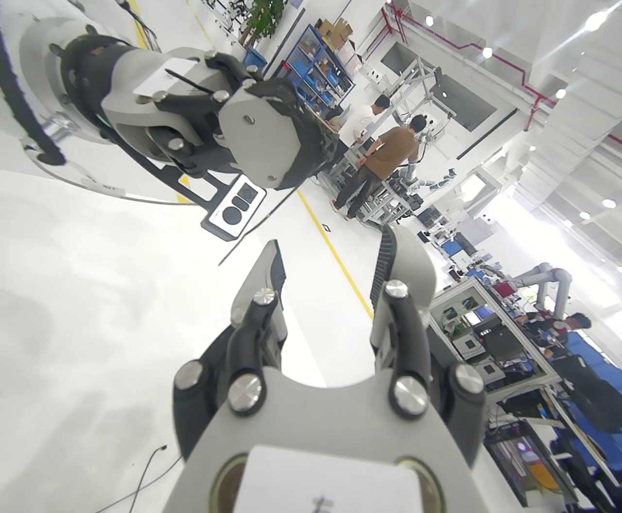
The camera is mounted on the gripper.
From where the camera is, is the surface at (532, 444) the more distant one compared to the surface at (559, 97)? no
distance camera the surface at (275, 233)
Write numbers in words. six feet
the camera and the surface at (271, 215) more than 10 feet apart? no
